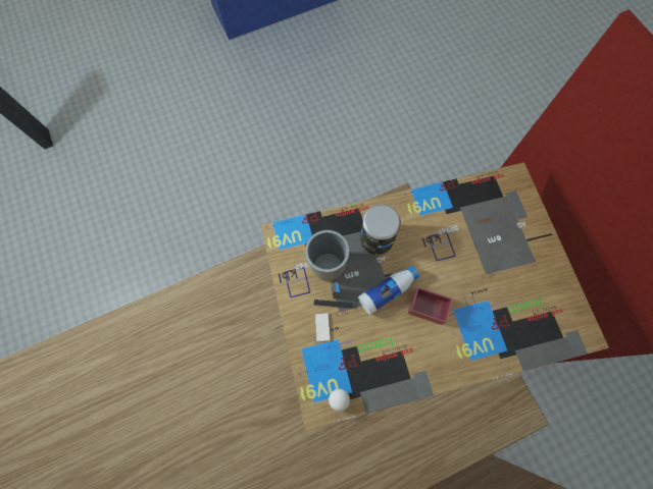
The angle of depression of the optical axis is 72°.
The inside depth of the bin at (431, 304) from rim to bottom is 0.03 meters.
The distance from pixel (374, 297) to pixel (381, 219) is 0.16 meters.
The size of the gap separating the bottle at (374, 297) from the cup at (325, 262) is 0.06 meters.
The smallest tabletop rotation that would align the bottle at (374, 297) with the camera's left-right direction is 33°.
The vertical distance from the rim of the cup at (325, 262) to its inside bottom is 0.11 meters.
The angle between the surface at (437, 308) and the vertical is 90°.
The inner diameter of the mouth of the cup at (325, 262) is 0.07 meters.
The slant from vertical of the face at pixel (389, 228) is 89°.
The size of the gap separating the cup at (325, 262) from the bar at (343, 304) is 0.04 meters.
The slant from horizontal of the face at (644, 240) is 90°.
